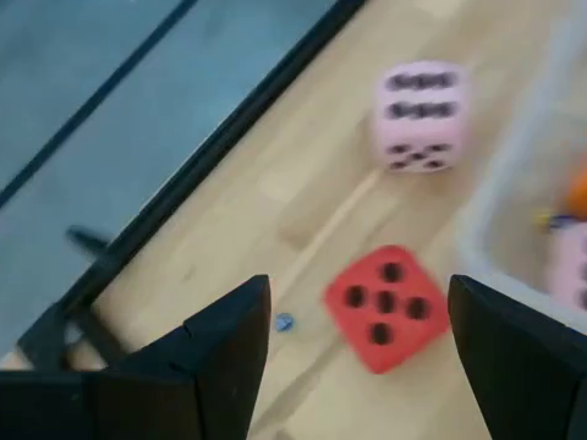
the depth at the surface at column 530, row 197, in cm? 35.9
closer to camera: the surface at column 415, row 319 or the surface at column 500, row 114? surface at column 415, row 319
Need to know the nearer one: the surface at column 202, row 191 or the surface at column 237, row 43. surface at column 202, row 191
